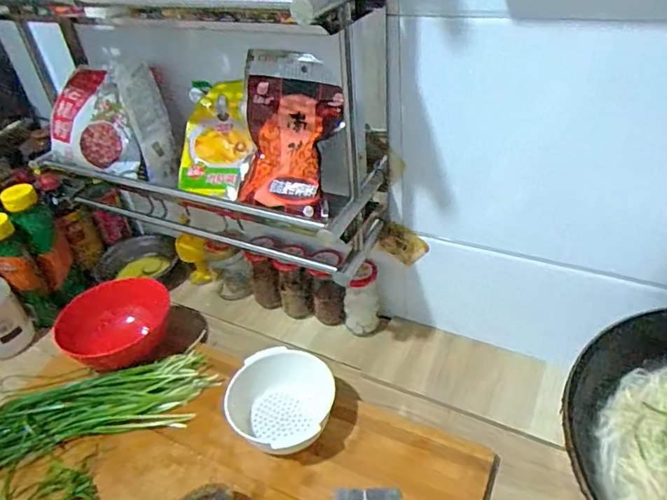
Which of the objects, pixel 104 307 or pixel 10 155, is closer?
pixel 104 307

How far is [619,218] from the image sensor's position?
0.847 m

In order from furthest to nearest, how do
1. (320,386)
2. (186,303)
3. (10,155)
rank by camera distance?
(10,155) > (186,303) > (320,386)

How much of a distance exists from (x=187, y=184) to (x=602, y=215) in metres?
0.664

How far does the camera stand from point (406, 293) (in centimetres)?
81.9

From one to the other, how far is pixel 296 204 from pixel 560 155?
414mm

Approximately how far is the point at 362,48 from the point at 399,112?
0.094 m

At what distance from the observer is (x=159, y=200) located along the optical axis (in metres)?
0.909

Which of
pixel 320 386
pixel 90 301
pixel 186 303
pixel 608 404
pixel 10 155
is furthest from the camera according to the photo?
pixel 10 155

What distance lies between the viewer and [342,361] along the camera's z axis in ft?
2.617

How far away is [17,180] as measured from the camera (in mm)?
905

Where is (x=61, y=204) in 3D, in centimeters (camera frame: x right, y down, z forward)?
(-49.7, -8.3, 93.9)

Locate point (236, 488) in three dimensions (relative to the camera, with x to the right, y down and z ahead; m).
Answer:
(-0.124, 0.305, 0.658)

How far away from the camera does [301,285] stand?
864 mm

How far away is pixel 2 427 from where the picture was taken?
0.752 metres

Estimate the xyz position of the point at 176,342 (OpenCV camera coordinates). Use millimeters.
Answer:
(-270, 160, 888)

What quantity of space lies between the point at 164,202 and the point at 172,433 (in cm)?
39.6

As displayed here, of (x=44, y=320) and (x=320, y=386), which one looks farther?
(x=44, y=320)

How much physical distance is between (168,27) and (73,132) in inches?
8.87

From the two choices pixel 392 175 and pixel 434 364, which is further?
pixel 434 364

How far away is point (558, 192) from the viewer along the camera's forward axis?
0.799 metres

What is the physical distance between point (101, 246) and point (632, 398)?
94.3 cm

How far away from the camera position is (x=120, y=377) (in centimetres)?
78.2
